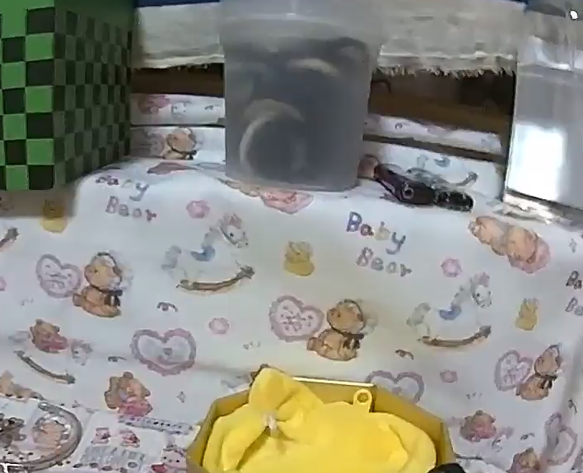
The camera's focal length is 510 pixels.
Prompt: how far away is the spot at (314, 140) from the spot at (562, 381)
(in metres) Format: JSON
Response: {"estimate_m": 0.204}

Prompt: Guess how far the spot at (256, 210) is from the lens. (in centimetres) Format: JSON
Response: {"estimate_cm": 24.9}

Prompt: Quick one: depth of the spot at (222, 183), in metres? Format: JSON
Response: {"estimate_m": 0.255}

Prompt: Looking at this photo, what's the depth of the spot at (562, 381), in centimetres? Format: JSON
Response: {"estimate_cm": 26.9}

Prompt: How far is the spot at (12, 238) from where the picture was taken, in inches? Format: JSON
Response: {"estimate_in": 9.8}

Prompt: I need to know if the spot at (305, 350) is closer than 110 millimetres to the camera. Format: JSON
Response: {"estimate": false}

